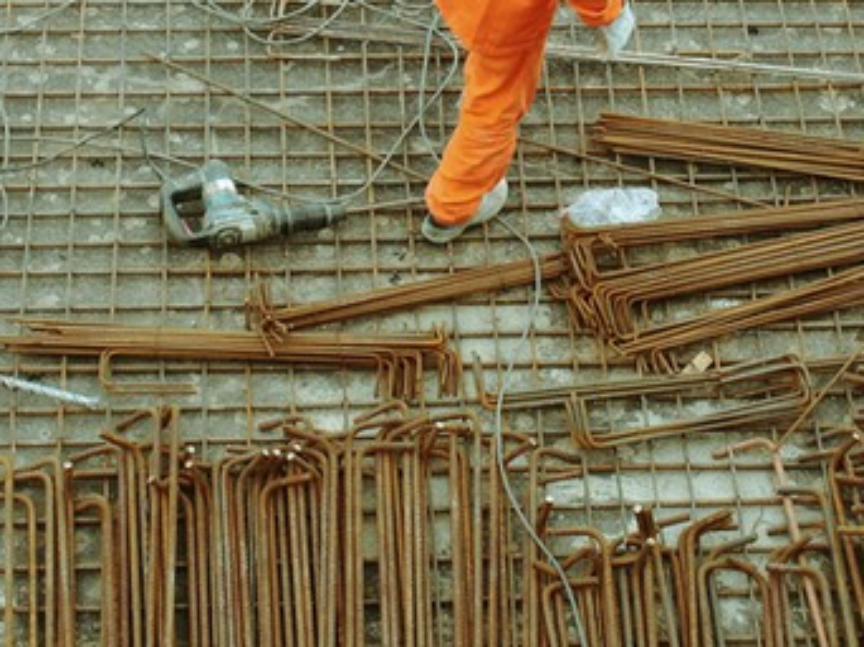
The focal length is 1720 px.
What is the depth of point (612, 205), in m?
5.641
